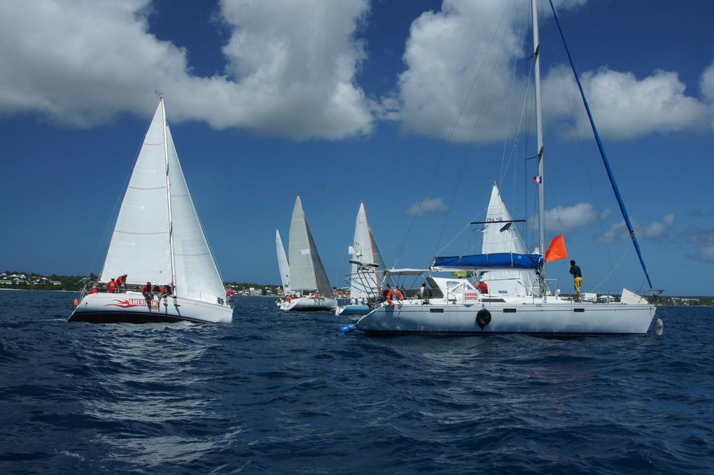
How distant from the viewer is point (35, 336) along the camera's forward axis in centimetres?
1683

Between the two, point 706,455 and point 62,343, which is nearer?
point 706,455

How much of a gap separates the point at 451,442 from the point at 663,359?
11.1m

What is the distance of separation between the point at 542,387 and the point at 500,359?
3821mm

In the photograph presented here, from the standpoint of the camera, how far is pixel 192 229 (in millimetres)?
25219

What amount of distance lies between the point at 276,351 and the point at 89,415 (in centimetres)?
891

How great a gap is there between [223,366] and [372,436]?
6.67 m

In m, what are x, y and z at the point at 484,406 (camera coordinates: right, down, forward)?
(2.33, 3.11, 9.22)

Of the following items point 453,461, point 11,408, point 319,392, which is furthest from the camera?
point 319,392

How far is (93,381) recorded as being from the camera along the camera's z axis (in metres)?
10.2

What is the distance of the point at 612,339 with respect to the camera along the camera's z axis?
19.4 metres

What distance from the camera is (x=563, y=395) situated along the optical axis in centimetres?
1011

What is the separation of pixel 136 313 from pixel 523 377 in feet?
54.1

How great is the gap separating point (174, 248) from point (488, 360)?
16.6 meters

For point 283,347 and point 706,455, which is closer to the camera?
point 706,455

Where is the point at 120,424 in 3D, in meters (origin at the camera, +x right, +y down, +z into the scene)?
(-3.45, 2.72, 7.32)

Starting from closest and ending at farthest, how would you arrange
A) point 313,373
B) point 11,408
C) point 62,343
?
point 11,408 < point 313,373 < point 62,343

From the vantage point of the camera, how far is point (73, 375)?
1062 cm

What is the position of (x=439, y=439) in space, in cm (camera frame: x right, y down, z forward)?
(119, 291, 723)

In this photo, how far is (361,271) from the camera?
71.3 ft

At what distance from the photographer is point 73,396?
884 cm

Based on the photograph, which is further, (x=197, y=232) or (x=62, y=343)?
(x=197, y=232)

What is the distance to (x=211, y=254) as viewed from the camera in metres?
25.6
